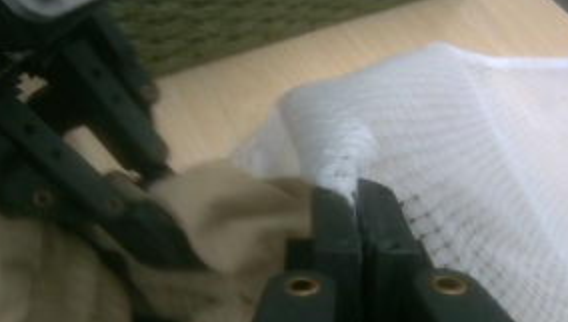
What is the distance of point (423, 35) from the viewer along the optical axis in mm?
365

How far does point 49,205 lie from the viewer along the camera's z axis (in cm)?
13.2

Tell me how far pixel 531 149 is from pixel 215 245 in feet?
0.82

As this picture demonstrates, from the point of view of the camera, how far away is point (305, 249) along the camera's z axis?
8.5 centimetres

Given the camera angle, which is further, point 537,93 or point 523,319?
point 537,93

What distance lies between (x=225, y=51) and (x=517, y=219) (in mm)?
225

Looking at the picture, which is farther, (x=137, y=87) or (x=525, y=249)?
(x=525, y=249)

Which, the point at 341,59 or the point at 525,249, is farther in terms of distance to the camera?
the point at 341,59

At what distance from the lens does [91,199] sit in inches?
5.42

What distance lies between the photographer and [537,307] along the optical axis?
0.732 ft

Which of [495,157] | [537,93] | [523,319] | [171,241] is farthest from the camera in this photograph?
[537,93]

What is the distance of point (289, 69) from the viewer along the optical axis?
327 millimetres

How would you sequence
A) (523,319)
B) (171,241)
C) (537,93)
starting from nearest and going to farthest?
(171,241), (523,319), (537,93)

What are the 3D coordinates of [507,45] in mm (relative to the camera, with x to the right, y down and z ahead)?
(194, -101, 372)

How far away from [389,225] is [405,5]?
0.34 m

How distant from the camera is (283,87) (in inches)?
12.53

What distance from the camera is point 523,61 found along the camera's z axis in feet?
1.12

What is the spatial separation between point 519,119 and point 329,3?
0.538 feet

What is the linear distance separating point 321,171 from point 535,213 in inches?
8.35

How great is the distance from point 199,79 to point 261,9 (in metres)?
0.07

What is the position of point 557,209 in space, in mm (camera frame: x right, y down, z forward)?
(177, 31, 270)

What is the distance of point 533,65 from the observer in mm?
342

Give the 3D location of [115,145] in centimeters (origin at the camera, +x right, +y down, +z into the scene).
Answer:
(-6.2, -0.6, 16.3)
